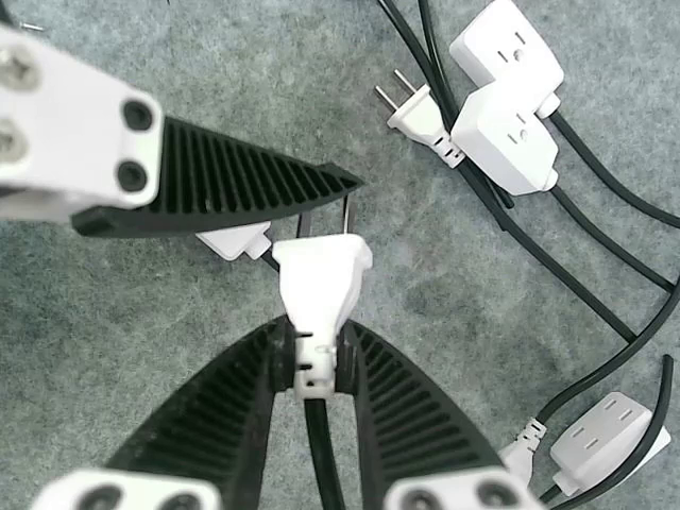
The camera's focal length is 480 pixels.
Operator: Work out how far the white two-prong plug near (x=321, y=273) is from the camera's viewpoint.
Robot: 115 mm from the camera.
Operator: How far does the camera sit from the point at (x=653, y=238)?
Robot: The camera is 249 mm from the point at (x=653, y=238).
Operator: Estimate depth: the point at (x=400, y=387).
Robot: The depth is 102 mm.
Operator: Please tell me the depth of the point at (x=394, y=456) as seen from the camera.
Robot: I'd estimate 85 mm.
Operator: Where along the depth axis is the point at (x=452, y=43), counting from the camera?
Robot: 226 mm from the camera.
